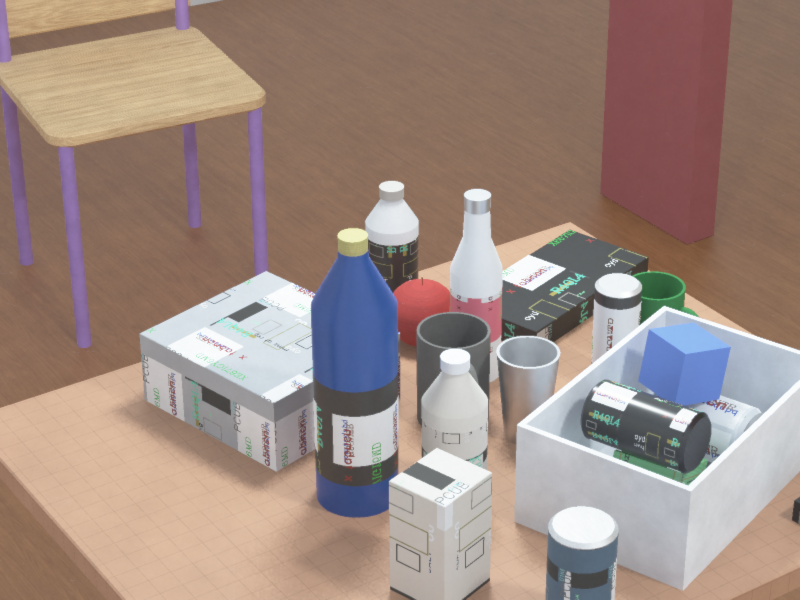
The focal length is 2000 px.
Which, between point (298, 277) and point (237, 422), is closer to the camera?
point (237, 422)

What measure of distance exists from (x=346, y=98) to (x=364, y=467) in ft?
9.778

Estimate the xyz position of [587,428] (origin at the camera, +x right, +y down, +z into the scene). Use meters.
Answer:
(0.194, 0.133, 2.079)

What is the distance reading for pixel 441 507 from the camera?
6.214ft

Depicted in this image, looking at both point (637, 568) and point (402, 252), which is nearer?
point (637, 568)

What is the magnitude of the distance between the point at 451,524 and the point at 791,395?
0.413 metres

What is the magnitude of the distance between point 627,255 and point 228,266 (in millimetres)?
1800

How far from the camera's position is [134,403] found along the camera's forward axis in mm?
2297

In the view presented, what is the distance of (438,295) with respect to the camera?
2.368m

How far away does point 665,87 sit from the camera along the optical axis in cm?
419.4

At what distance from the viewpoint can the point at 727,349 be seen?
83.98 inches

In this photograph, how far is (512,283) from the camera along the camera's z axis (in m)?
2.474

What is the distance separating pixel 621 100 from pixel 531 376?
2.258 meters

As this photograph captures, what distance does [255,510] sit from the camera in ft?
6.932

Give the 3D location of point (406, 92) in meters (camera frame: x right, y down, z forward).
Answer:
(0.016, -0.518, 5.002)

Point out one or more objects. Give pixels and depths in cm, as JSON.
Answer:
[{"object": "bottle", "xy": [355, 383], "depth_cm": 201.9}]

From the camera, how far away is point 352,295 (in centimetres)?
198.5

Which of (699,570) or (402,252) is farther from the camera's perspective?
(402,252)
